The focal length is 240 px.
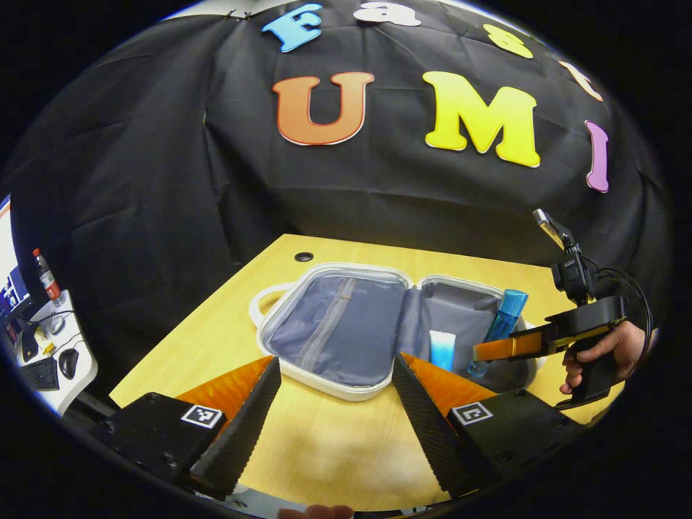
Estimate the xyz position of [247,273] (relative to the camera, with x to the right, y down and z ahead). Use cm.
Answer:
(-23.3, 3.7, 51.1)

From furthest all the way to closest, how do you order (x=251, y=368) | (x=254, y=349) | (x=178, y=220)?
(x=178, y=220), (x=254, y=349), (x=251, y=368)

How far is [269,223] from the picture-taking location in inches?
28.73

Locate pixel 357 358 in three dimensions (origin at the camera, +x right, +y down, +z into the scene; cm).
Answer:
(1.5, 14.0, 26.3)

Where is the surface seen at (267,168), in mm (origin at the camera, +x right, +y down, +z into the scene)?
(-237, -316, 622)

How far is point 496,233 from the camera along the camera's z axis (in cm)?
56.5

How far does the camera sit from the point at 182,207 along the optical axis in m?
0.619

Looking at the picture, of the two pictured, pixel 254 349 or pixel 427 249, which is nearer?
pixel 254 349

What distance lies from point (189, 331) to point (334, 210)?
1.660 feet

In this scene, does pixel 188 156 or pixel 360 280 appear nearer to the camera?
pixel 360 280

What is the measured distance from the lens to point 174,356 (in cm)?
26.4

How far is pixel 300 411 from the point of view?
0.723 ft

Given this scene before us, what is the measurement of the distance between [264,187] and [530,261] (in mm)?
895

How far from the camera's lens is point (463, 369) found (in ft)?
0.925

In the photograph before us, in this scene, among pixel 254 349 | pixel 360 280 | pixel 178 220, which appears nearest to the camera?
pixel 254 349

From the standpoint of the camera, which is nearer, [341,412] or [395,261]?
[341,412]

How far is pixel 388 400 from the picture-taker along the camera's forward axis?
237 millimetres

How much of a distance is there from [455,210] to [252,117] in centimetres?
68.1

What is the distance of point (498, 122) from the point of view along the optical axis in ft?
1.309

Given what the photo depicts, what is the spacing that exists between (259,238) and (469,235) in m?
0.675

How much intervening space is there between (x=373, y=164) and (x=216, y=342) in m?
0.579

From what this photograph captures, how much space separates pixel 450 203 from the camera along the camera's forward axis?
558mm

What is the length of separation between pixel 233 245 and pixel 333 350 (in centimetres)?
67.5
